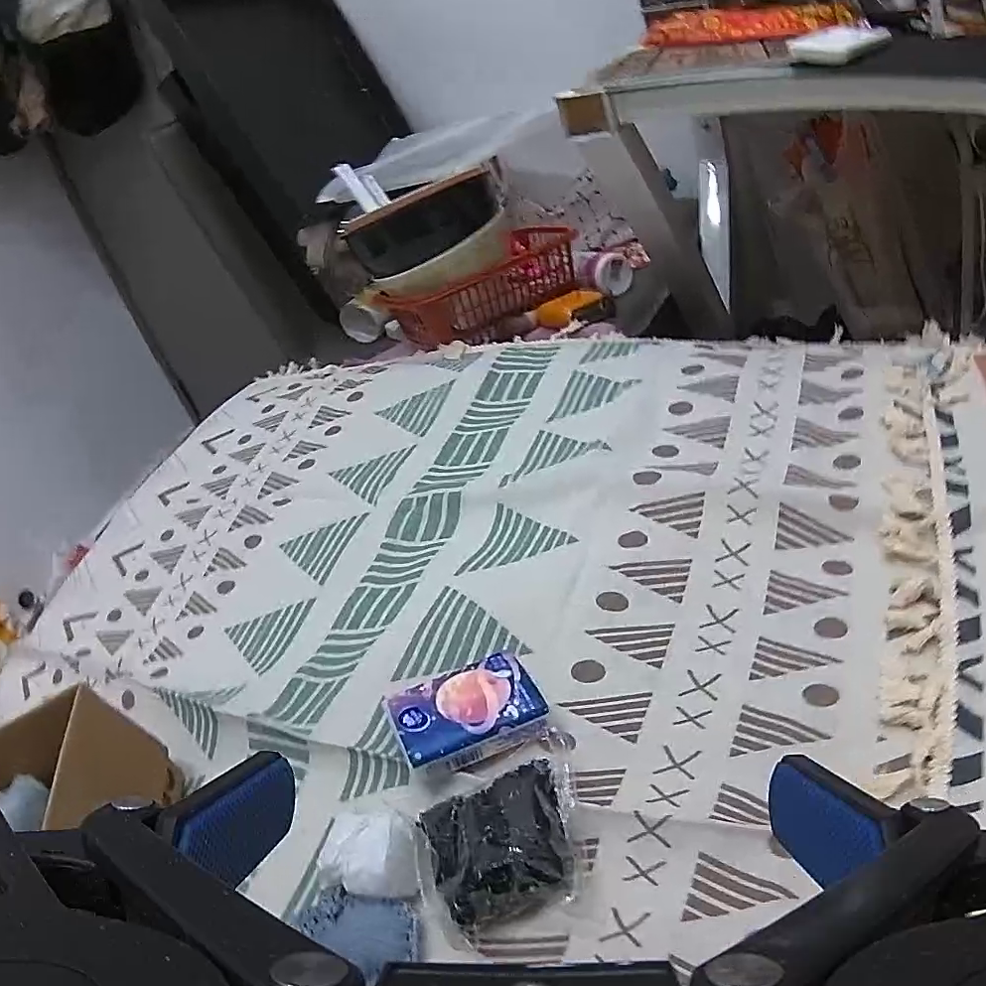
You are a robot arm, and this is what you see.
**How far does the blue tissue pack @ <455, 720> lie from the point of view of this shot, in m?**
Approximately 0.347 meters

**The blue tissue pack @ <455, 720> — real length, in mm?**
Approximately 71 millimeters

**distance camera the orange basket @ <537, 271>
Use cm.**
Approximately 69.6 centimeters

